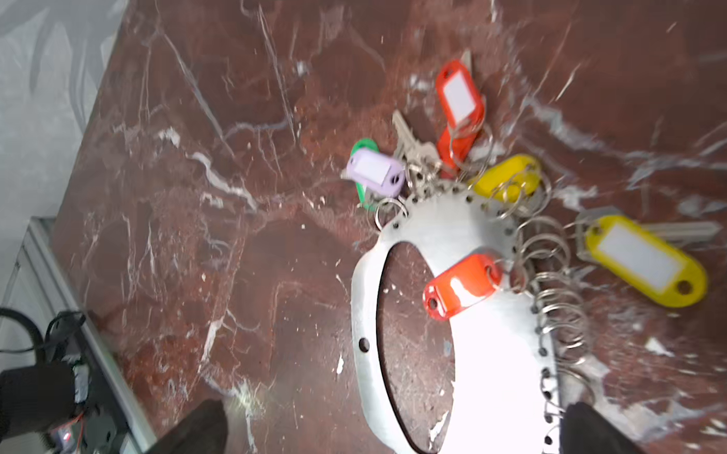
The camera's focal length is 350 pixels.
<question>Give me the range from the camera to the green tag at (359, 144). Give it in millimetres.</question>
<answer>246</answer>
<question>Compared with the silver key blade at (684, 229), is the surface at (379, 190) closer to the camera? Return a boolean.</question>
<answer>False</answer>
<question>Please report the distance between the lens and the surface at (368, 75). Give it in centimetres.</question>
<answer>24.8</answer>
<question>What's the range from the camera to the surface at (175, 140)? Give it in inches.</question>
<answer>15.3</answer>
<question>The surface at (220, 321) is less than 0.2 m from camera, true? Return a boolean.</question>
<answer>False</answer>
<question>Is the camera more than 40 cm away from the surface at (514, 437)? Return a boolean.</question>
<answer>False</answer>
